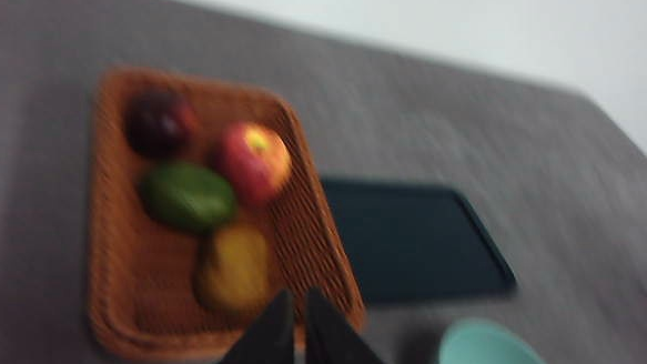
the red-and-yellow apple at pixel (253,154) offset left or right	left: 4.2 cm
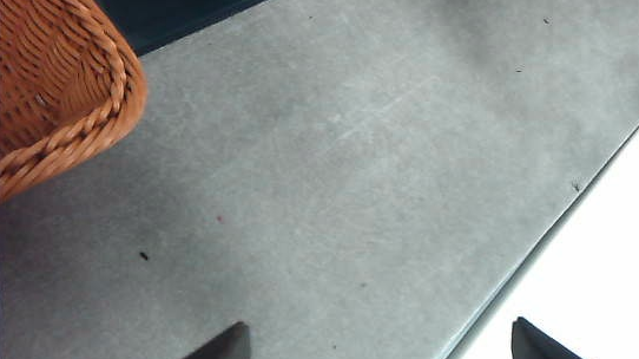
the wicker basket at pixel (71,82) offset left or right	left: 14.9 cm
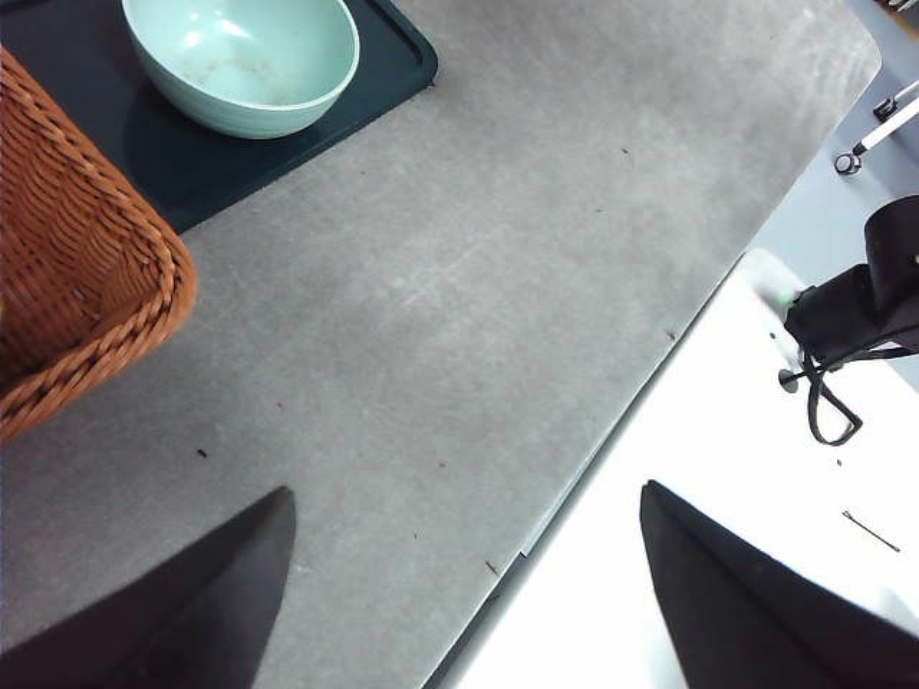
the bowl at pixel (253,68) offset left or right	left: 13.5 cm
